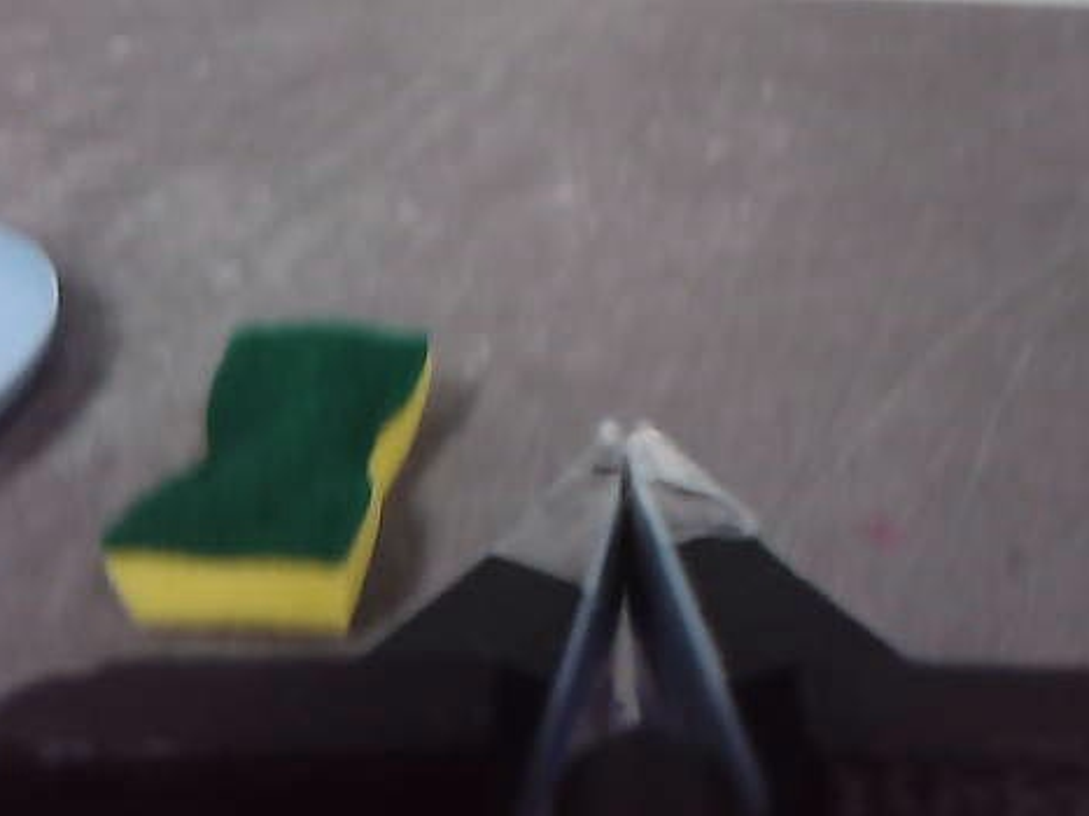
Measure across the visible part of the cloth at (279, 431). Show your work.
Real size: about 10.1 cm
Opposite edges: (210, 629), (318, 323)
Size in pixels = sqrt((318 - 210)^2 + (629 - 323)^2) = 324 px
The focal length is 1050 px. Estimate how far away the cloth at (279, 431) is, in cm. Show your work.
Depth = focal length * real size / size in pixels = 1050 * 10.1 / 324 = 32.7 cm
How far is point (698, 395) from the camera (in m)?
0.376
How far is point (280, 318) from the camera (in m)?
0.424
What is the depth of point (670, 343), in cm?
40.2
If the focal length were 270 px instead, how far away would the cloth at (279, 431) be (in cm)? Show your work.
Depth = focal length * real size / size in pixels = 270 * 10.1 / 324 = 8.4 cm
